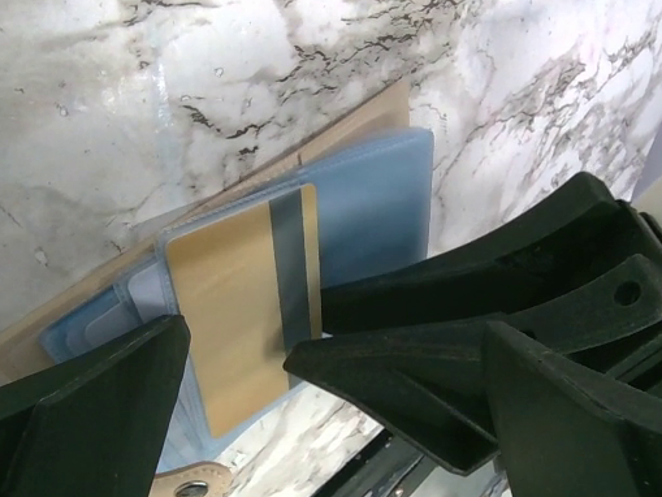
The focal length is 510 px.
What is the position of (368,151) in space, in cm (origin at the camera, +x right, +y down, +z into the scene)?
(1.3, -3.4, 17.9)

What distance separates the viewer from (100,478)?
0.327 feet

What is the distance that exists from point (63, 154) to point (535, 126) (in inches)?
10.63

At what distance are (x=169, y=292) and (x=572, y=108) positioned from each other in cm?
30.5

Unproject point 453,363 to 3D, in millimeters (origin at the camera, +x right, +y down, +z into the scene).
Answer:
(41, 39, 167)

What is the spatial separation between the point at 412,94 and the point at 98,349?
0.15 metres

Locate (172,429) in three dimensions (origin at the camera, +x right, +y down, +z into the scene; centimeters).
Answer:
(-5.3, 6.1, 16.9)

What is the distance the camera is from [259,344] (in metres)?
0.18

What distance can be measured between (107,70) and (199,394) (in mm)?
104

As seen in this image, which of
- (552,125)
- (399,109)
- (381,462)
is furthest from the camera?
(381,462)

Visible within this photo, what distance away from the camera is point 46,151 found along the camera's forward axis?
0.379ft

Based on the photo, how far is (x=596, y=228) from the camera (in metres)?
0.17

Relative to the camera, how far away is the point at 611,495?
7.1cm

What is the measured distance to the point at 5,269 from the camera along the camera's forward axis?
12.0 centimetres

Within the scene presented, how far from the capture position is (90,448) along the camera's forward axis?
0.10m

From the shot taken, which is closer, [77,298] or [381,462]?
[77,298]

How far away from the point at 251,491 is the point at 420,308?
0.13 m

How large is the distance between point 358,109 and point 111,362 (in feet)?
0.40

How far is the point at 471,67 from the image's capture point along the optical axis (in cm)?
22.7

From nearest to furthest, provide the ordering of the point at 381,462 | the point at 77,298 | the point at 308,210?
the point at 77,298 < the point at 308,210 < the point at 381,462

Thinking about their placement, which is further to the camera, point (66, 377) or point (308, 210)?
point (308, 210)

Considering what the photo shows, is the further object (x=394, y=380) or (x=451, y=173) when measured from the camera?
(x=451, y=173)

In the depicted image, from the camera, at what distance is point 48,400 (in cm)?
8.5
